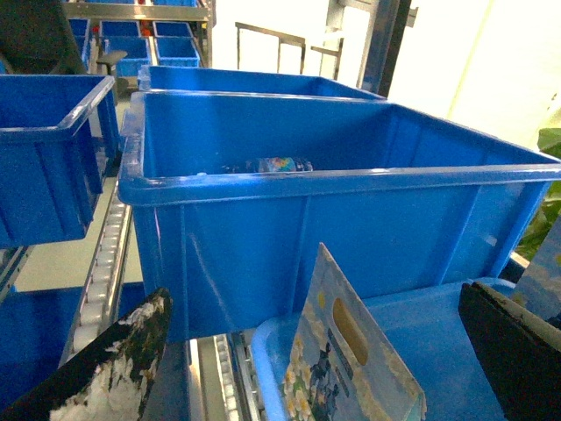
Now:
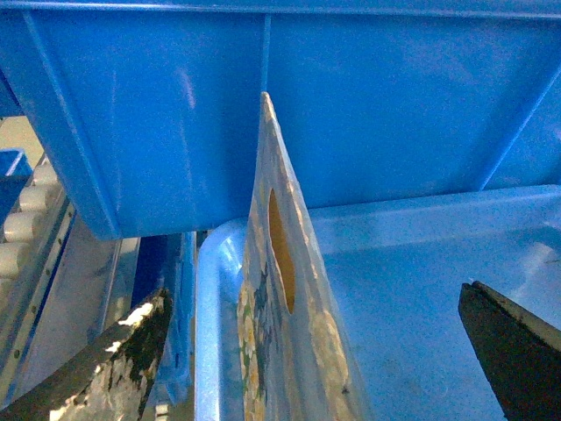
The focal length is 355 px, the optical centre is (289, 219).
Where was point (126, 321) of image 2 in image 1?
on the gripper
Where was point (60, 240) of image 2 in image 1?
hidden
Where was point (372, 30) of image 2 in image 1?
[373, 199]
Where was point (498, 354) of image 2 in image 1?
on the gripper
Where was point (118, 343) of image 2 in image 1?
on the gripper
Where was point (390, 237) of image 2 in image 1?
[389, 325]
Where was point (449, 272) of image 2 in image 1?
[434, 349]
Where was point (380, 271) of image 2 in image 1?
hidden
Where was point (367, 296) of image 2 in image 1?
hidden
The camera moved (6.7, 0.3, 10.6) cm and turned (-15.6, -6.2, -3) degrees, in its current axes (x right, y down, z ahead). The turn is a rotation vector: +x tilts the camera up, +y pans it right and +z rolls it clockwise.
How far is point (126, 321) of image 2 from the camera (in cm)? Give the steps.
In image 1: it moves with the camera, so can't triangulate
Depth ≈ 8.1 cm
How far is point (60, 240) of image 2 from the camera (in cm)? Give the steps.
In image 1: hidden, so can't triangulate
Depth ≈ 29.3 cm
